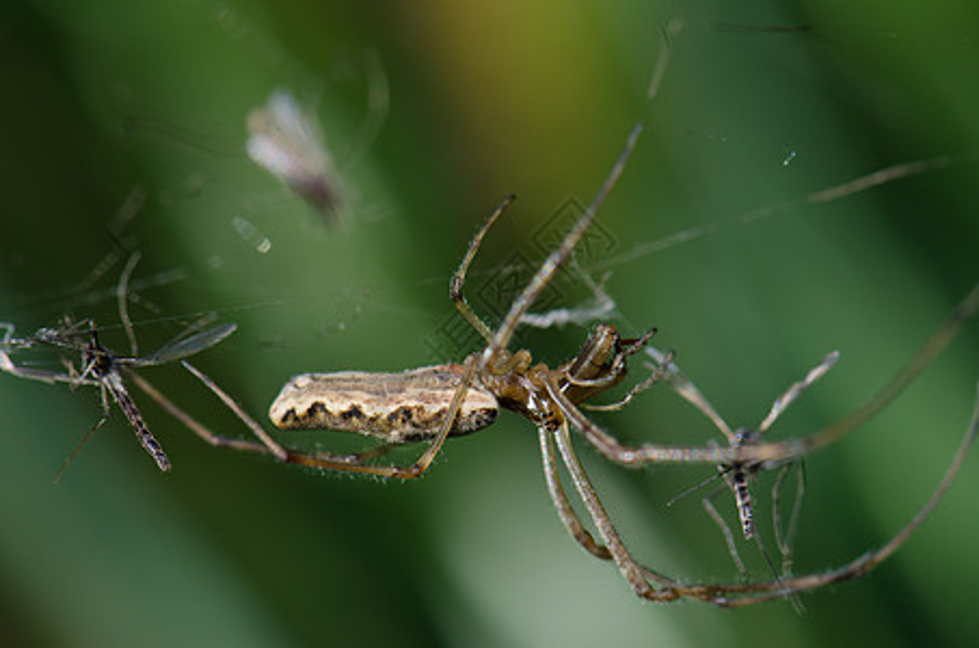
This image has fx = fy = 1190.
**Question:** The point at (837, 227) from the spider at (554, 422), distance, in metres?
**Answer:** 0.013m

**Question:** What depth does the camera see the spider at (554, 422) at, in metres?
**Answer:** 0.042m

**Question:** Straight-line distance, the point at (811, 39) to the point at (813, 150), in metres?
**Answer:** 0.004m

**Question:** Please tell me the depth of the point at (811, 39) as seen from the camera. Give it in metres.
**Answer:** 0.042m

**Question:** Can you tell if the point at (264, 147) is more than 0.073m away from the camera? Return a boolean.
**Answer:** False

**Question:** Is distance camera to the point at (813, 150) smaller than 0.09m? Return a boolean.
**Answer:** True

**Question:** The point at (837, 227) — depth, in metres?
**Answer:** 0.044m

